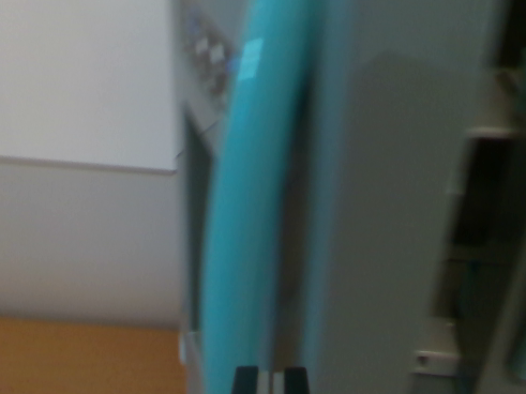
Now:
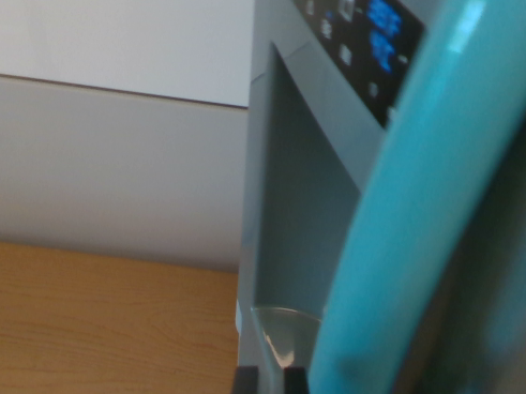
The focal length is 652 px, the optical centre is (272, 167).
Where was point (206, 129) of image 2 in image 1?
[155, 194]
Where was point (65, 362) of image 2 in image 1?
out of view
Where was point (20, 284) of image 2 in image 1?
out of view
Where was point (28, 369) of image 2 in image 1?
out of view
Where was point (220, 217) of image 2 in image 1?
[172, 278]
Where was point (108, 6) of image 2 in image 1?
[63, 90]
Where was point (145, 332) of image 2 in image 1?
[104, 391]
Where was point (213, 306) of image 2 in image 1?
[169, 363]
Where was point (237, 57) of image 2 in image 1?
[178, 128]
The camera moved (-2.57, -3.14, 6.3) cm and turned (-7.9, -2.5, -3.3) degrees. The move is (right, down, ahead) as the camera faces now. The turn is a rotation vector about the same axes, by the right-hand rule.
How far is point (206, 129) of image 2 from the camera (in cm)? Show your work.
Match in image 1: (155, 194)
Lens distortion: small
With the camera's turn undone = (155, 194) rotated by (7.9, 2.5, 3.3) degrees = (185, 98)
Parallax in y = 98 - 129 = -31 px
Pixels from centre = 98 - 167 = -69 px
Depth = (focal length · move down - pixels from centre · move ahead) / parallax = (652 · (-3.14) - (-69) · 6.3) / (-31) = (-2047.28 - (-434.7)) / (-31) = -1612.58 / (-31) = 52.0 cm
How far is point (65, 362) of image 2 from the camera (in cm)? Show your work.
Match in image 1: out of view, so can't triangulate
Depth by eye ≈ 53.4 cm
